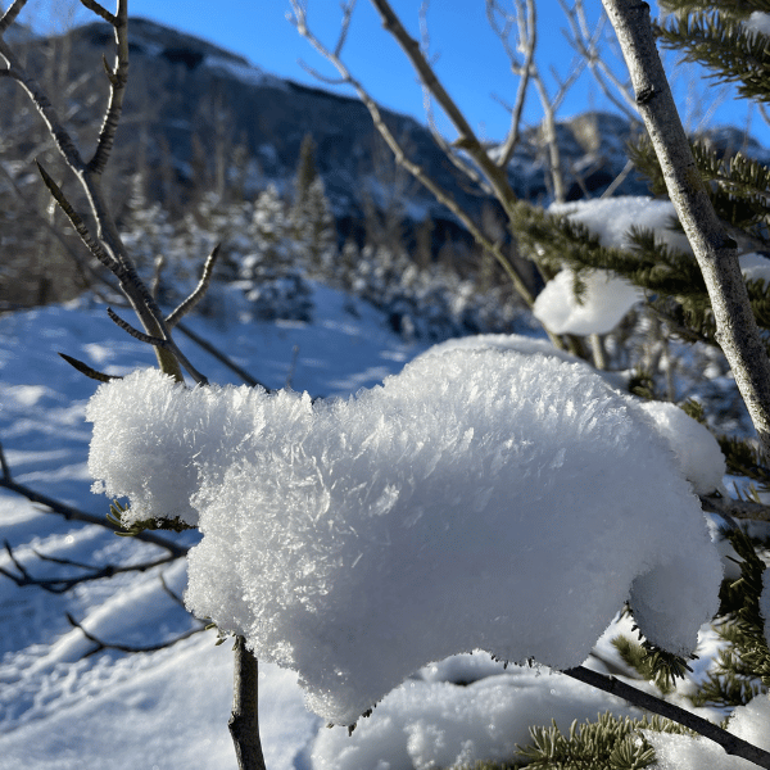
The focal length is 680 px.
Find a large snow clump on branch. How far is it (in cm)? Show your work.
Location: (416, 519)
Endpoints: (103, 488), (714, 549)
Span in the image = √((714 − 103)² + (549 − 488)²) = 614 px
Real span ≈ 25.0 cm
Distance = focal length × real span / span in the image = 680 × 25.0 / 614 = 27.7 cm
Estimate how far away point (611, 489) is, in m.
0.291
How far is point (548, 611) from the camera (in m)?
0.267
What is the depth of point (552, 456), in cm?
28.7
